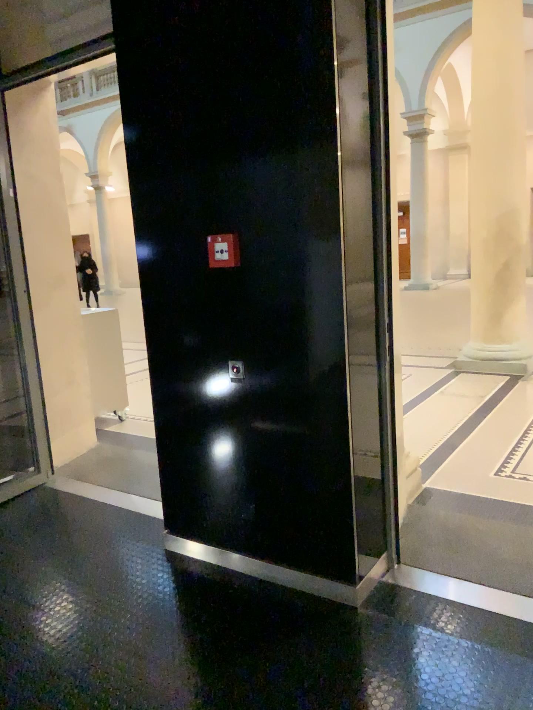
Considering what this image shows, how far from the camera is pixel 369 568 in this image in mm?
2547

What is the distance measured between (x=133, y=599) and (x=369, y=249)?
1804mm

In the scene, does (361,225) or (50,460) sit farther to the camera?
(50,460)

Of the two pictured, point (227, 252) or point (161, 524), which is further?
point (161, 524)

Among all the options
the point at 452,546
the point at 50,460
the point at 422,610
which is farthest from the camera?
the point at 50,460

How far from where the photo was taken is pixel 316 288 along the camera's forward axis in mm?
2256

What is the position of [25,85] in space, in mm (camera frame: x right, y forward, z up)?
(-1488, 3668, 1618)

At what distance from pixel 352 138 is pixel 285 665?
1.96 meters

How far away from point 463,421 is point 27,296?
328cm

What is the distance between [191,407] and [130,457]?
180 cm

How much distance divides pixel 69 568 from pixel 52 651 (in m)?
0.59

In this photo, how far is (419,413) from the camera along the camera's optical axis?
4.82 metres

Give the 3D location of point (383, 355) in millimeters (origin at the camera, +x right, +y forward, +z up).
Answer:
(549, 2764, -36)

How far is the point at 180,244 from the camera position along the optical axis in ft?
8.46

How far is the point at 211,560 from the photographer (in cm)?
278

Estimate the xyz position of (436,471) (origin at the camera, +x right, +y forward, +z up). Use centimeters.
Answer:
(106, 370, -78)

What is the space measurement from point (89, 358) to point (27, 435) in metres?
1.13

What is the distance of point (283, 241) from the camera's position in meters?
2.30

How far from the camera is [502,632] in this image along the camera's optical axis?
2195 mm

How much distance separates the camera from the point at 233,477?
2.68 m

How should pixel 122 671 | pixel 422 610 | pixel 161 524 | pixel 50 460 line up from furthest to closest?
pixel 50 460 > pixel 161 524 > pixel 422 610 > pixel 122 671

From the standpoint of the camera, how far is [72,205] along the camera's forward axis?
14.5 ft
